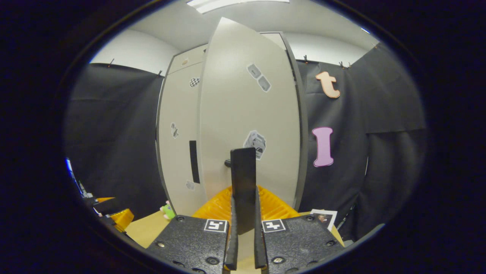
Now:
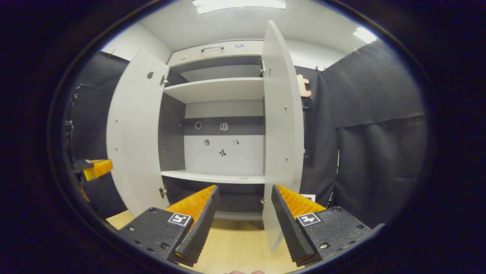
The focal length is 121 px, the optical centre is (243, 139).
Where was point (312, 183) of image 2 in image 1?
[337, 193]
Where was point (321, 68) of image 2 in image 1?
[346, 64]
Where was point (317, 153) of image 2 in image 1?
[345, 162]
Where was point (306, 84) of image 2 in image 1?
[333, 83]
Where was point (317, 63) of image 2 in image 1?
[342, 58]
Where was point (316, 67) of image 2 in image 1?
[340, 64]
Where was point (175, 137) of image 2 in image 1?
hidden
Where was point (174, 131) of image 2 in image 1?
hidden
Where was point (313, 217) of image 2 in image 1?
on the gripper
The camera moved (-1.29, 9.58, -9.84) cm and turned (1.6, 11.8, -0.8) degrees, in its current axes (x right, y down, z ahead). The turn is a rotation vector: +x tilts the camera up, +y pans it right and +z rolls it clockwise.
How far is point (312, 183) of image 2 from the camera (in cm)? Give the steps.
Same point in image 1: (337, 193)
Lens distortion: too large to triangulate
Depth by eye: about 91.7 cm
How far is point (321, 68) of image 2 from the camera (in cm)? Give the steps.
Same point in image 1: (346, 64)
Lens distortion: too large to triangulate
Depth by eye: about 93.5 cm
